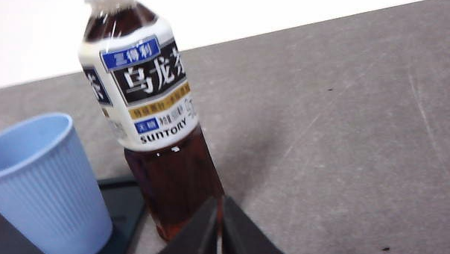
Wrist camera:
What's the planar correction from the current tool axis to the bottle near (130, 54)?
Left 4.9 cm and up 4.2 cm
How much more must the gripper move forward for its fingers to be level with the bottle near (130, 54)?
8.2 cm
